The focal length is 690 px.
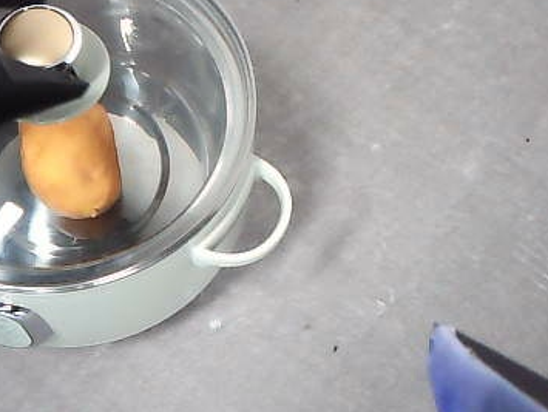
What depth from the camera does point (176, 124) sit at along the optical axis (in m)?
0.491

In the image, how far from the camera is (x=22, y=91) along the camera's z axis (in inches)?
12.95

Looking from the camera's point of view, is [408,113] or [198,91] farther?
[408,113]

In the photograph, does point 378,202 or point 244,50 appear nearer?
point 244,50

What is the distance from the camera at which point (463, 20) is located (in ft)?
2.056

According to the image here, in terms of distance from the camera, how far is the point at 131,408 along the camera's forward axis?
1.518 feet

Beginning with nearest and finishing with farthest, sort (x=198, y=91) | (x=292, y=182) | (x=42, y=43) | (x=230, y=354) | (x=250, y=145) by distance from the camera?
(x=42, y=43)
(x=250, y=145)
(x=198, y=91)
(x=230, y=354)
(x=292, y=182)

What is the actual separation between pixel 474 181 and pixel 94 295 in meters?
0.327

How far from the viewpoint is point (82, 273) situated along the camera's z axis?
36.1 cm

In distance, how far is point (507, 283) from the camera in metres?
0.533

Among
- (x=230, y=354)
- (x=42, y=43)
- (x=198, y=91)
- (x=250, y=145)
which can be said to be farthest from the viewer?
(x=230, y=354)

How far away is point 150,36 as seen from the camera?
1.502ft

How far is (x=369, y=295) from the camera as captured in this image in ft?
1.696

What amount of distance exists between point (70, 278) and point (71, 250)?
0.299 feet

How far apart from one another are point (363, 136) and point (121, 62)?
20.5cm

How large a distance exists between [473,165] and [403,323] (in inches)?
5.70

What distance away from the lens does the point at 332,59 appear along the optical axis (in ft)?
1.956

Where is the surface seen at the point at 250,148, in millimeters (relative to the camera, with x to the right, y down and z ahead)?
(-13, -33, 399)

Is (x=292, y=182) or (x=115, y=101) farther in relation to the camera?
(x=292, y=182)

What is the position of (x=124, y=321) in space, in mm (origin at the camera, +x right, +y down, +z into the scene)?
(-92, 72, 421)

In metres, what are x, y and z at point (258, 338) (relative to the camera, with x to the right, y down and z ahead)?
(-0.011, 0.094, 0.494)

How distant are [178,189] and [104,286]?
126 millimetres

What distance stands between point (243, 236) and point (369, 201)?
4.06 inches
